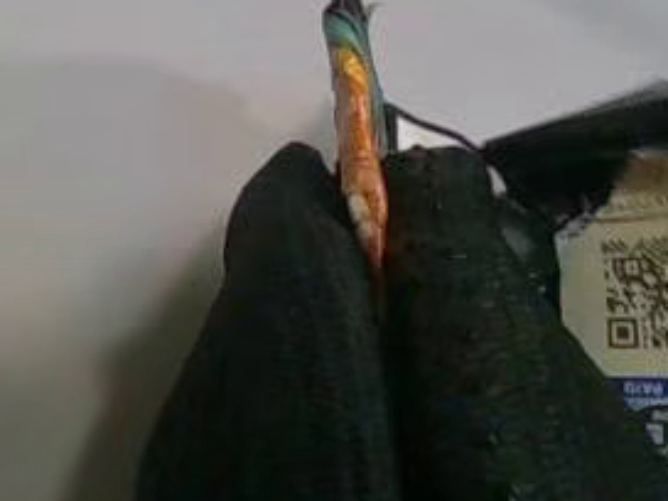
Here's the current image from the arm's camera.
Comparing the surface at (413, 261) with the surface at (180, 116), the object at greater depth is the surface at (180, 116).
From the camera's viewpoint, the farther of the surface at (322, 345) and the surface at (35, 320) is the surface at (35, 320).
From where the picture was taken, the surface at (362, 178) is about 0.085 m away.
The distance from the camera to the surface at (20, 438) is 0.097 m.
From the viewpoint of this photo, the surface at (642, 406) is 0.101 m away.
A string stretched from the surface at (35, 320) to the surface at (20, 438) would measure 0.013 m.
